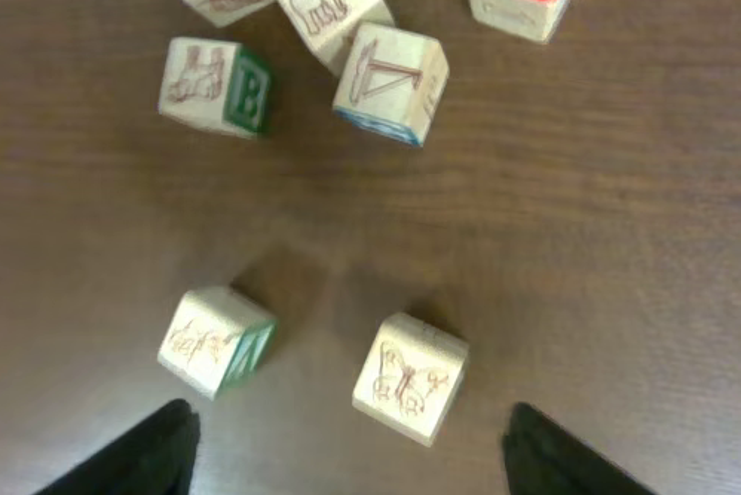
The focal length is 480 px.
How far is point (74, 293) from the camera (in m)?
0.257
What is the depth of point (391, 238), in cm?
20.2
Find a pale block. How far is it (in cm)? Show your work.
Location: (413, 372)
Opposite edges: (369, 357), (453, 397)
Size in the image = √((453 - 369)² + (397 - 357)²) = 93 px
Physical size ≈ 3.1 cm
Depth = focal length × physical size / size in the image = 480 × 3.1 / 93 = 16.0 cm
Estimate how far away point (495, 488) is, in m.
0.186
